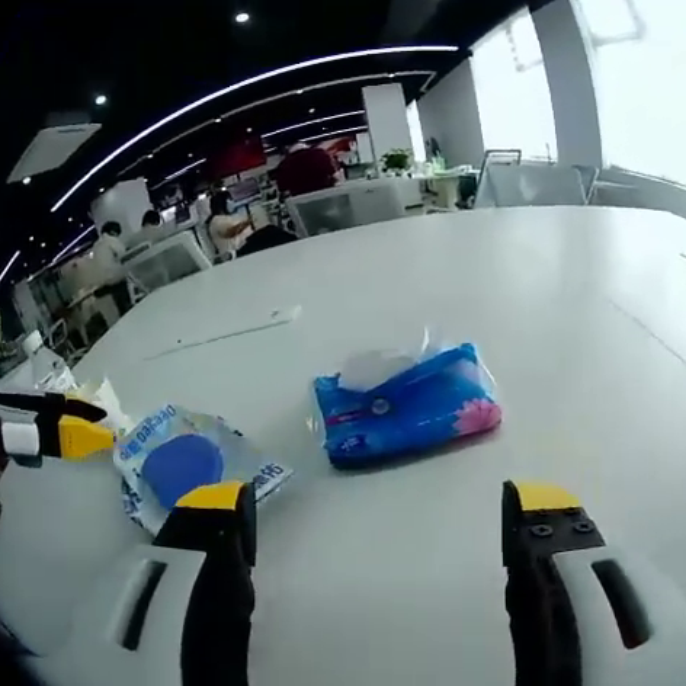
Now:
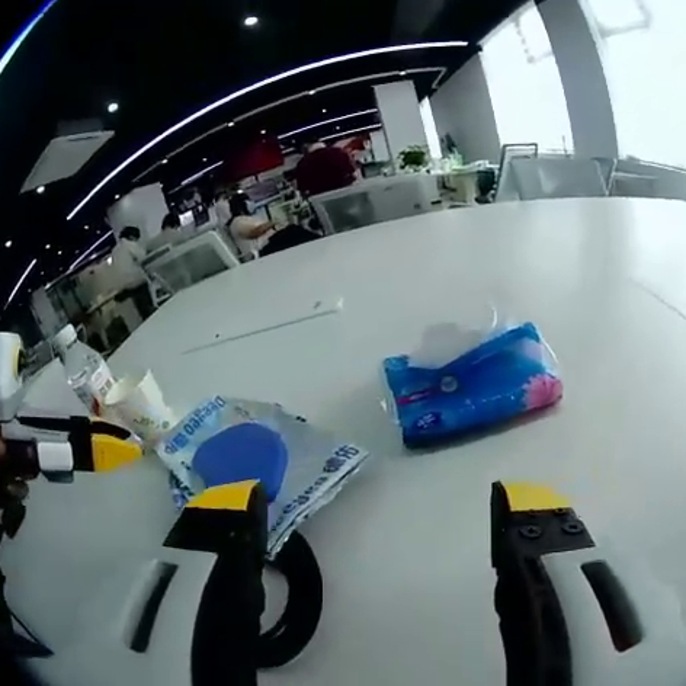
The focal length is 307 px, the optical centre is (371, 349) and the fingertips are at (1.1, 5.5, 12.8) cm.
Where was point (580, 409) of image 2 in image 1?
[524, 434]
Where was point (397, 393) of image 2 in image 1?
[326, 413]
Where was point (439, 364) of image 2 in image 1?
[368, 386]
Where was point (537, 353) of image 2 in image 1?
[475, 376]
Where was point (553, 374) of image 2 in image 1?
[491, 398]
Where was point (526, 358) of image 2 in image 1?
[465, 380]
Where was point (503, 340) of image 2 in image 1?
[439, 362]
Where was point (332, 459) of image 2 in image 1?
[257, 477]
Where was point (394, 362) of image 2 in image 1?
[324, 382]
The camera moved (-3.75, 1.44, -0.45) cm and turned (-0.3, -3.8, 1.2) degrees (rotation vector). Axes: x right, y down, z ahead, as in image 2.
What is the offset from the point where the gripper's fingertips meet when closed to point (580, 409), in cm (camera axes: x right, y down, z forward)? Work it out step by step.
Same point in image 1: (524, 434)
Lens distortion: too large to triangulate
Depth ≈ 20.6 cm
Right of the camera ≈ 17.1 cm
Down from the camera ≈ 4.9 cm
Offset = (right, down, depth) - fingertips = (17.1, 4.9, 20.6) - (1.1, 5.5, 12.8) = (16.0, -0.6, 7.8) cm
Would closing now pinch that exact spot? no
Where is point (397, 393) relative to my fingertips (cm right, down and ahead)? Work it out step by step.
Same point in image 1: (326, 413)
Lens distortion: small
With the camera's turn undone = (326, 413) rotated by (0.3, 3.8, -1.2) degrees = (348, 412)
Shift in x = 348 - 397 = -49 px
Pixels from centre = 348 - 371 = -23 px
Depth = (focal length · move right - pixels from centre · move ahead) / shift = (307 · (-3.75) - (-23) · (-0.45)) / (-49) = (-1151.25 - 10.35) / (-49) = -1161.6 / (-49) = 23.7 cm
Right of the camera = (x - centre x) · depth / focal length = (397 - 371) · 23.7 / 307 = 2.0 cm
Down from the camera = (y - centre y) · depth / focal length = (393 - 349) · 23.7 / 307 = 3.4 cm
Offset = (right, down, depth) - fingertips = (2.0, 3.4, 23.7) - (1.1, 5.5, 12.8) = (0.9, -2.1, 10.9) cm
Would closing now pinch that exact spot? no
